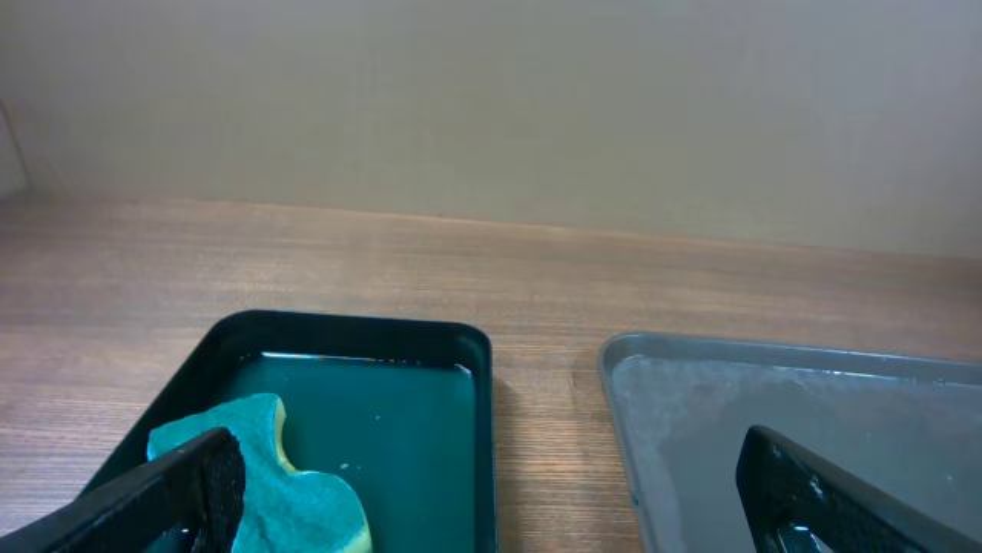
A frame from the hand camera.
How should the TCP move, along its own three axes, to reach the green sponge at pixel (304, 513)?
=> 8.4 centimeters left; 12.3 centimeters down; 8.4 centimeters forward
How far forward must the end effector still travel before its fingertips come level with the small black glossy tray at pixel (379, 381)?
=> Roughly 21.0 centimeters
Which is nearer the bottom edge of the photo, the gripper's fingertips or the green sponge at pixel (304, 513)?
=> The green sponge at pixel (304, 513)
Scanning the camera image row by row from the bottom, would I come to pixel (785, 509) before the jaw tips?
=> Yes
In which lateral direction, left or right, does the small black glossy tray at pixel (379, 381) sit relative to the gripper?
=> Left
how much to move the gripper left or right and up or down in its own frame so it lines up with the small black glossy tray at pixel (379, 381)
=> 7.8 centimeters left; 14.6 centimeters down
